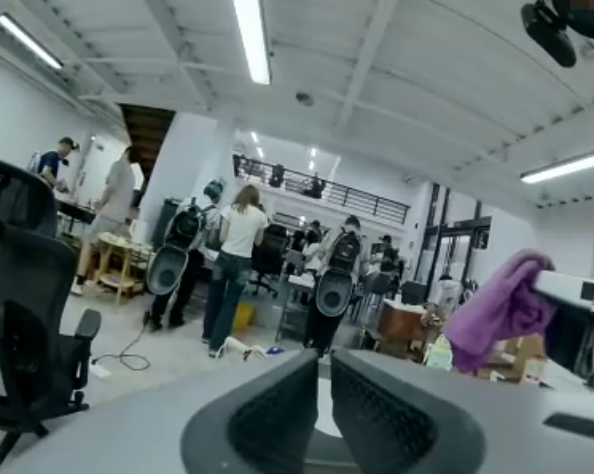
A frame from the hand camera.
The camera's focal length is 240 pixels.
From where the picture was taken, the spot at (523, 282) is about 19.4 cm away.
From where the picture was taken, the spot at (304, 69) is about 209.1 cm away.
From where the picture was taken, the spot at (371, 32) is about 129.9 cm away.
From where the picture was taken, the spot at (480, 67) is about 132.0 cm away.
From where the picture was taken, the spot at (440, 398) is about 5.8 cm away.
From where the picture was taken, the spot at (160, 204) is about 306.0 cm away.
